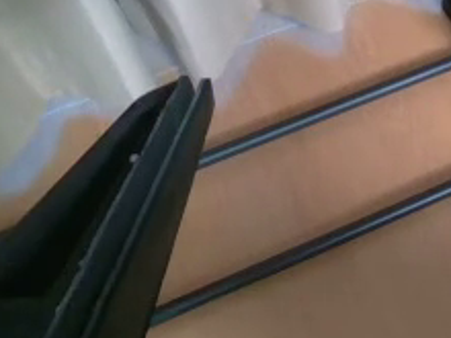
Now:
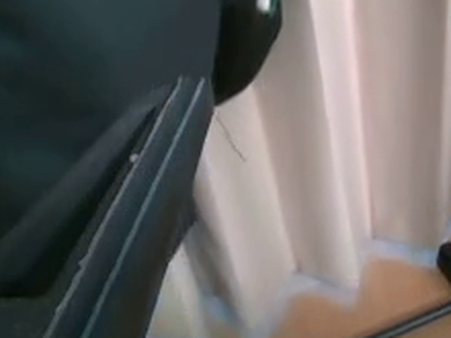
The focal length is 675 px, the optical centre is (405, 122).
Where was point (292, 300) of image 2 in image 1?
[257, 45]
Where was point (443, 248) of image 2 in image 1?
out of view
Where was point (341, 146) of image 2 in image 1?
out of view
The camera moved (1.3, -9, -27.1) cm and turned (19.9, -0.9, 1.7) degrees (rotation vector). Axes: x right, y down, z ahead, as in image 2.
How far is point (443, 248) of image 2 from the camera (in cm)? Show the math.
Same point in image 1: out of view, so can't triangulate
Depth ~ 126.5 cm
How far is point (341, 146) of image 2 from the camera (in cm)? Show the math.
Same point in image 1: out of view, so can't triangulate
Depth ~ 98.9 cm
